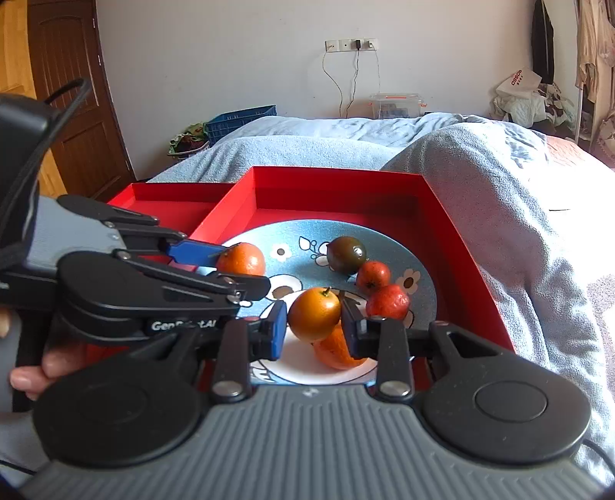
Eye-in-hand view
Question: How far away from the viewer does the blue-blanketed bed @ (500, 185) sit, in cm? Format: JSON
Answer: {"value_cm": 30.5}

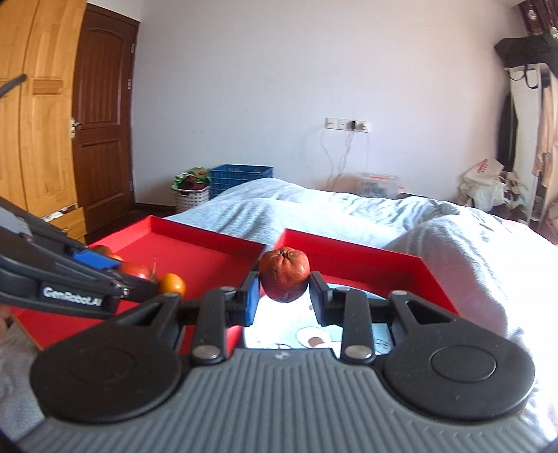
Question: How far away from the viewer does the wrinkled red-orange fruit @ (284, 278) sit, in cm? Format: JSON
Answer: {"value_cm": 13.3}

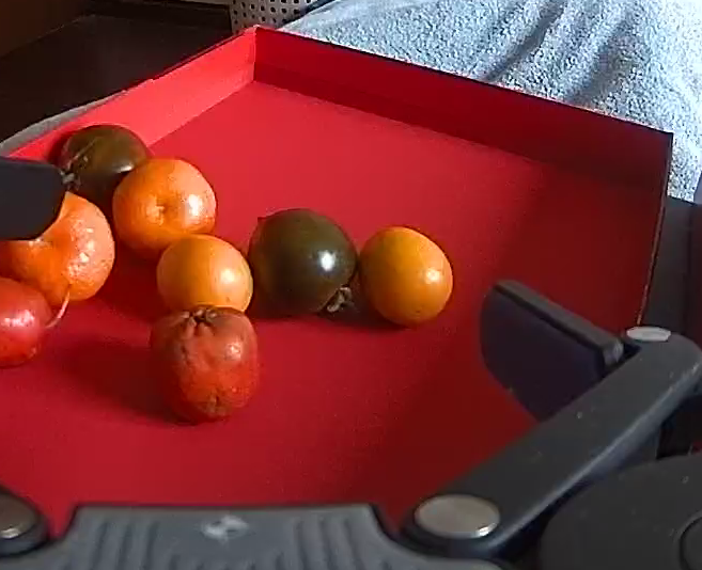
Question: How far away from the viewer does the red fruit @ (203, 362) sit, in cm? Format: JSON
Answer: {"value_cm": 23.0}

